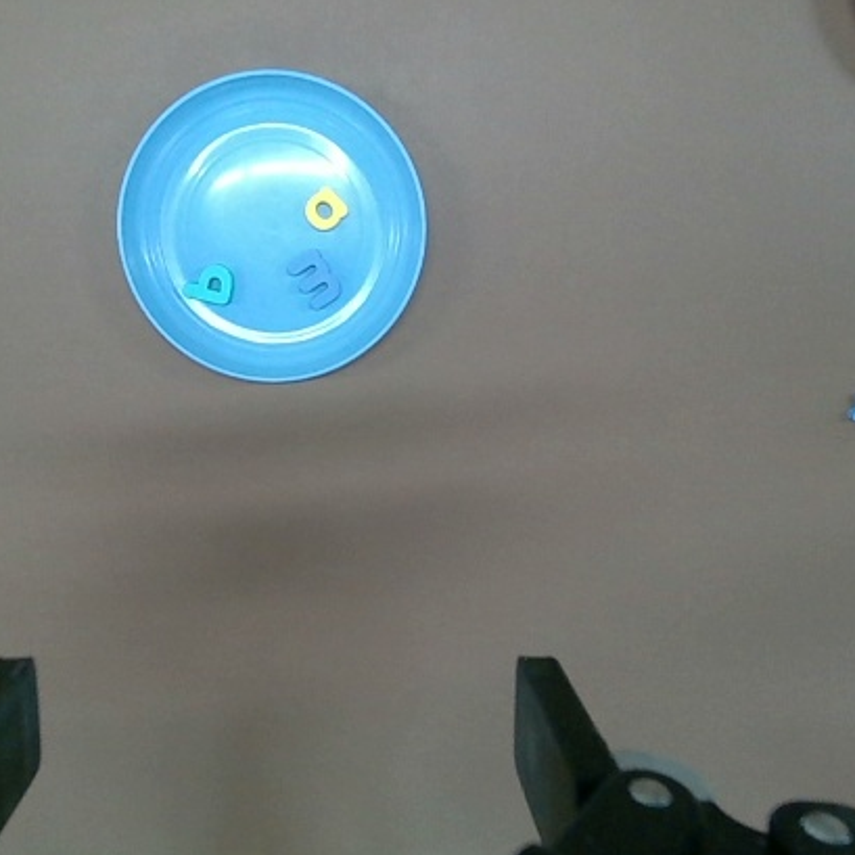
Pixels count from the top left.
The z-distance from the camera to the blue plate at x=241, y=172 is 53.2 cm.
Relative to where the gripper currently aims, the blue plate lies 4.9 cm to the left and 15.8 cm up.
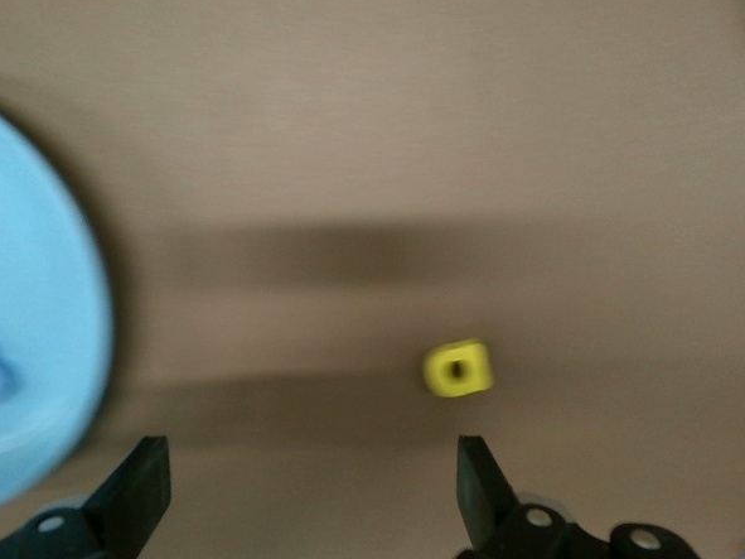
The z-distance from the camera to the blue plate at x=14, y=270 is 21.5 cm.
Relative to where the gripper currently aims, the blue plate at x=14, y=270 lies 13.7 cm to the left and 5.4 cm up.
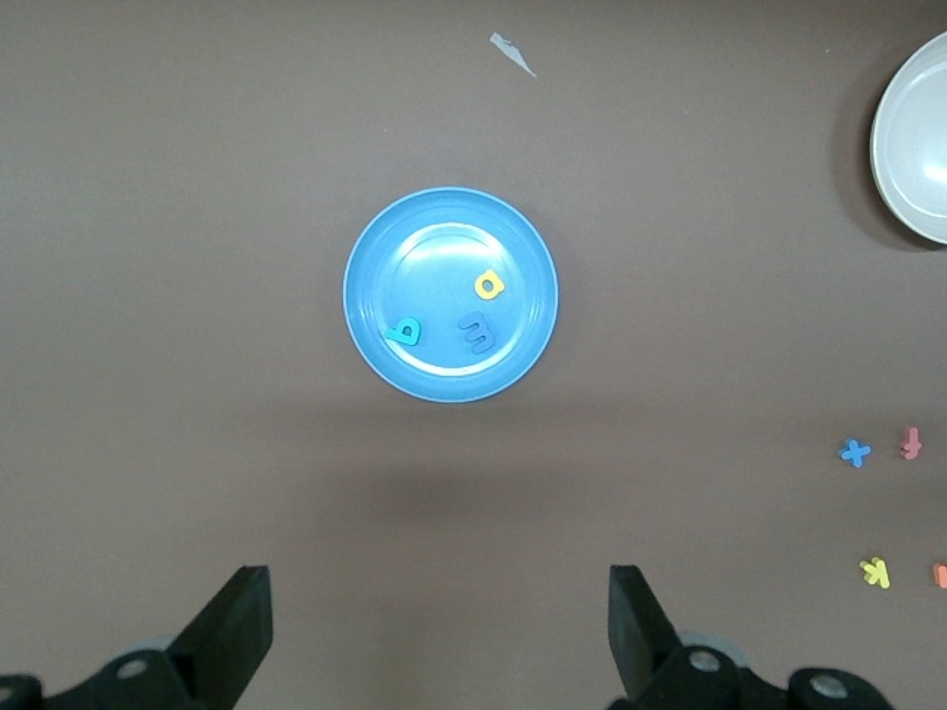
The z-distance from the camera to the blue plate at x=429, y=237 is 53.9 cm.
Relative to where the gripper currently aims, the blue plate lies 3.6 cm to the left and 14.5 cm up.
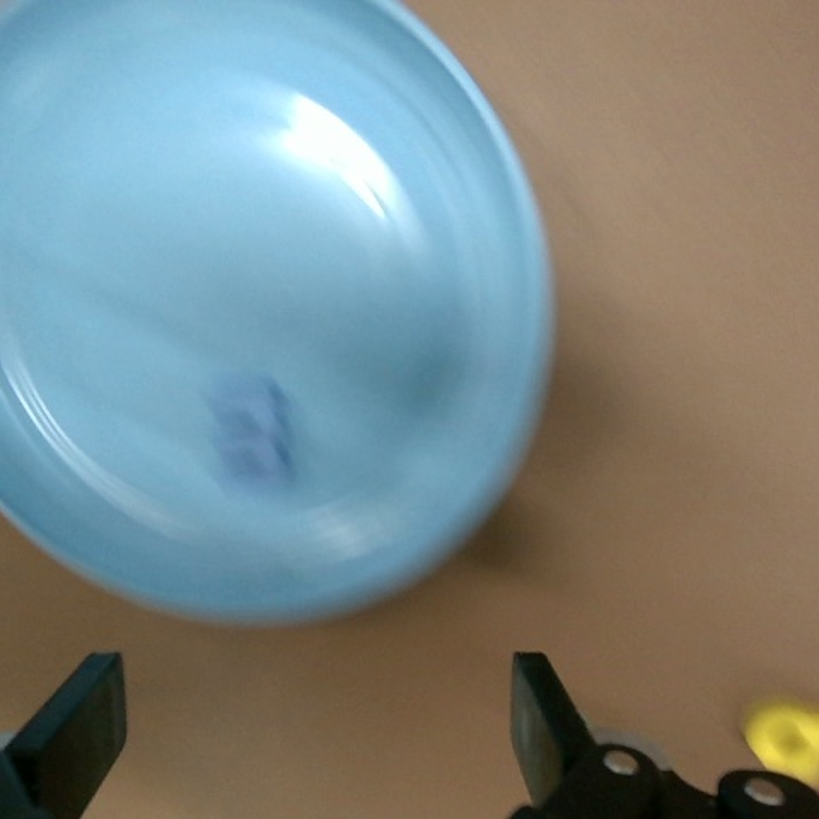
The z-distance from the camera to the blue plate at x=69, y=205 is 20.6 cm.
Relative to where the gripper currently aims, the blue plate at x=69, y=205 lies 8.1 cm to the left and 12.4 cm up.
